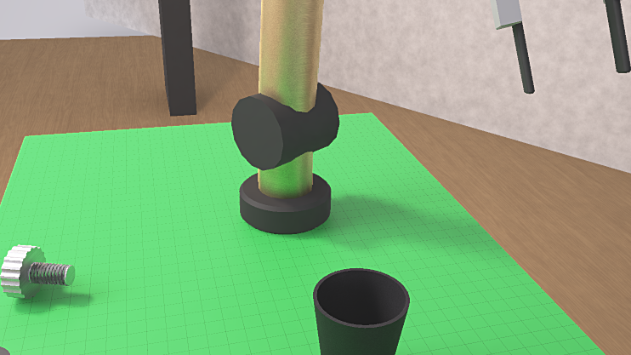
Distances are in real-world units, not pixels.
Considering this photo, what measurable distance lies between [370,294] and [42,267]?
0.30m

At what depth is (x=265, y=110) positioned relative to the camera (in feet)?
2.10

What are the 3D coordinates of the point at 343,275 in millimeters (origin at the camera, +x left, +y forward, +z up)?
(-23, 498, -78)

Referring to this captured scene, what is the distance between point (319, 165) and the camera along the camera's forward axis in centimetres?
86.2

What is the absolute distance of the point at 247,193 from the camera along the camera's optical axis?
0.71 metres

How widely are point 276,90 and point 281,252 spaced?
6.69 inches

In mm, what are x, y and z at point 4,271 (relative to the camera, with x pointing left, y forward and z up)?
(275, 562, -83)

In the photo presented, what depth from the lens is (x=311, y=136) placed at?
669 mm

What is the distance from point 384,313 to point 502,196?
6.940 ft

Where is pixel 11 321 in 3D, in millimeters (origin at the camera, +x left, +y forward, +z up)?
(267, 558, -126)

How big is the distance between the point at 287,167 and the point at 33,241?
280 millimetres

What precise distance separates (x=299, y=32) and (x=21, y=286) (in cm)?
34.6

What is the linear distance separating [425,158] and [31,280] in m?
2.36

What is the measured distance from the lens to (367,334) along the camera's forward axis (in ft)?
1.44

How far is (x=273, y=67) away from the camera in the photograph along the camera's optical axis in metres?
0.63

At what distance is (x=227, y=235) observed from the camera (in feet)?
2.28

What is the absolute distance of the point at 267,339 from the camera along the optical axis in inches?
21.43

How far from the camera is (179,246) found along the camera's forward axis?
0.67 metres
